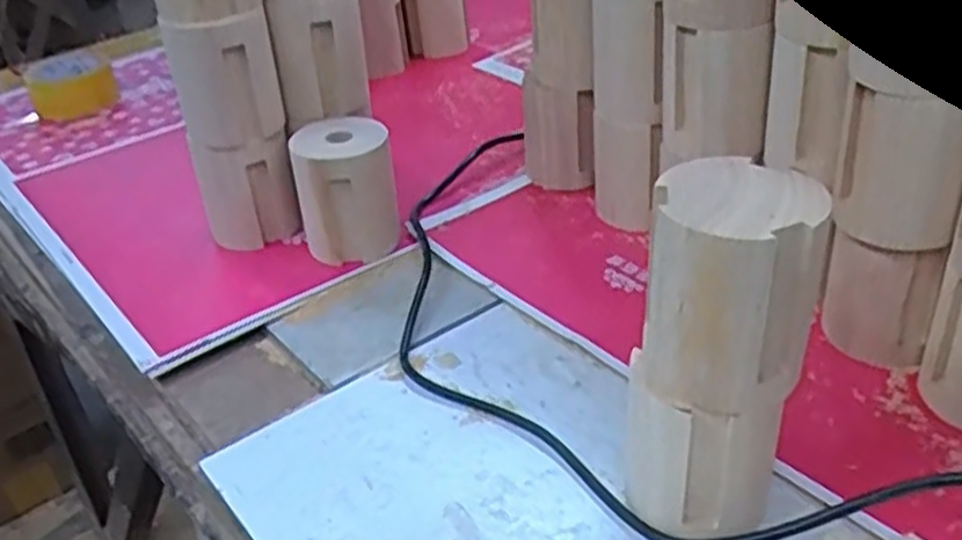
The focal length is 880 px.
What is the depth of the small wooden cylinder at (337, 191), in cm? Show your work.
Edges: (335, 117), (355, 262)
Physical span ≈ 12.1 cm
Apparent span = √((355 - 335)² + (262 - 117)²) = 146 px
Depth = focal length × physical span / apparent span = 880 × 12.1 / 146 = 72.9 cm
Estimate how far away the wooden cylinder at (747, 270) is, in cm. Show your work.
Edges: (732, 157), (732, 414)
Physical span ≈ 12.6 cm
Apparent span = 414 - 157 = 257 px
Depth = focal length × physical span / apparent span = 880 × 12.6 / 257 = 43.1 cm
